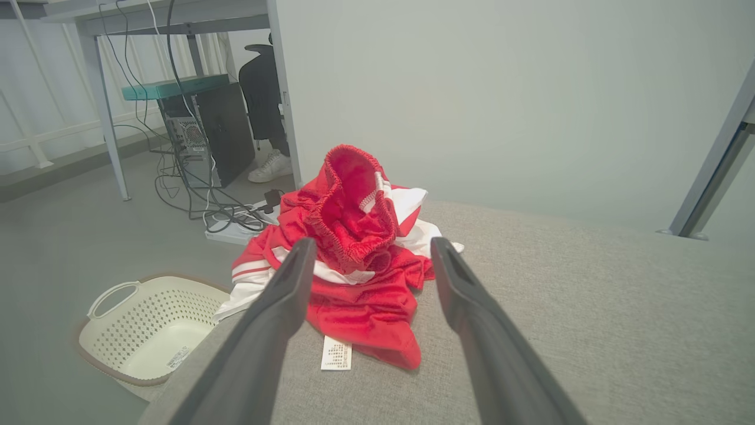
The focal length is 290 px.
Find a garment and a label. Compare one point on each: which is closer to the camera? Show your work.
Garment: pixel (350, 210), depth ≈ 30.8 cm
Label: pixel (337, 350), depth ≈ 24.9 cm
Compare the depths: 24.9 < 30.8
Closer to the camera: label
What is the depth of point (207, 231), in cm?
115.3
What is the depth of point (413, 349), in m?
0.230
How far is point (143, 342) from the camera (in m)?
0.716
